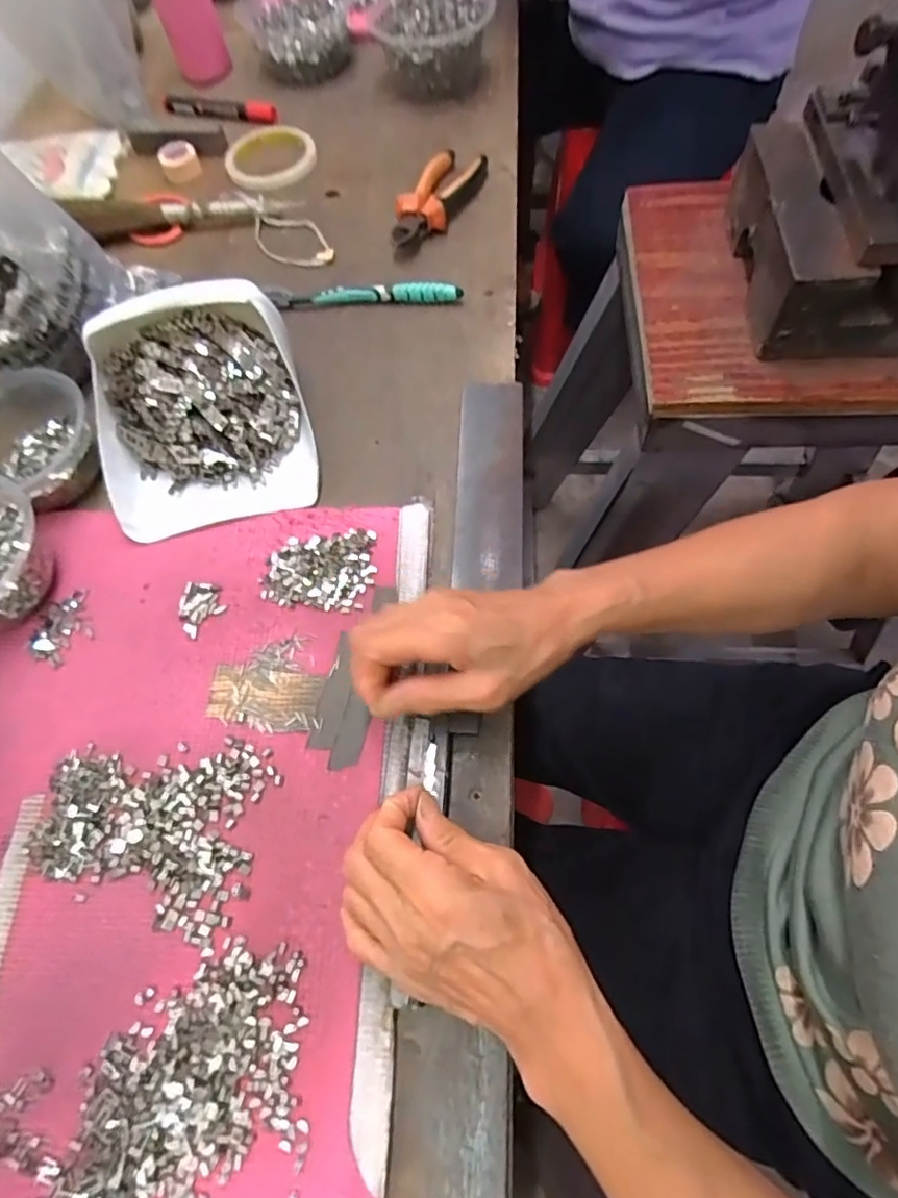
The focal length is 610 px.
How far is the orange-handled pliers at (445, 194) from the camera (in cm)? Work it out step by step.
Opposite edges: (479, 155), (407, 247)
Physical span across the line of sight: about 11.4 cm
Span in the image = sqrt((479 - 407)^2 + (247 - 155)^2) = 117 px
Depth = focal length * physical span / span in the image = 610 * 11.4 / 117 = 59.4 cm
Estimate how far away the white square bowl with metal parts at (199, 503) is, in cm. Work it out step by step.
Opposite edges: (169, 287), (223, 522)
Physical span across the line of sight: about 18.1 cm
Span in the image = sqrt((223 - 169)^2 + (522 - 287)^2) = 241 px
Depth = focal length * physical span / span in the image = 610 * 18.1 / 241 = 45.8 cm
